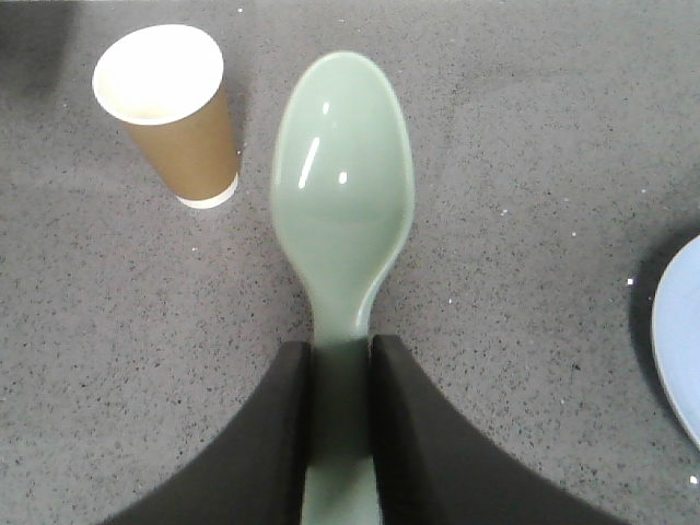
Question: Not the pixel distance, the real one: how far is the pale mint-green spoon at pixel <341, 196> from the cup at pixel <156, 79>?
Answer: roughly 30.4 centimeters

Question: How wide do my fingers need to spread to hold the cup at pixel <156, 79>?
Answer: roughly 7.3 centimeters

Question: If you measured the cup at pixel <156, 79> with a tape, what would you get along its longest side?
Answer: roughly 13.0 centimeters

